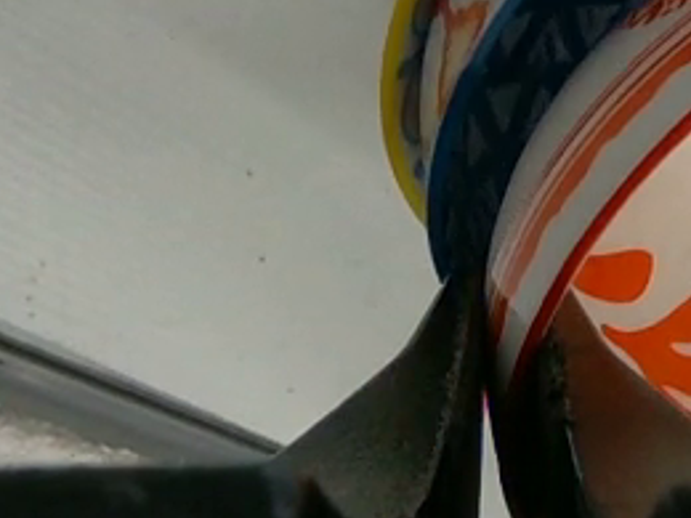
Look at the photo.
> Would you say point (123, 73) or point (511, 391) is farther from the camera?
point (123, 73)
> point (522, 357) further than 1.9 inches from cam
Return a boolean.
true
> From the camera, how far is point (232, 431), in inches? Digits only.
12
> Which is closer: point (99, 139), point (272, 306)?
point (99, 139)
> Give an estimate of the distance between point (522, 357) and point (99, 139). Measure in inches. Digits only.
5
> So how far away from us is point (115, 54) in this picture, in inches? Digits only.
8
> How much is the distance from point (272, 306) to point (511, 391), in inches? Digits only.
6
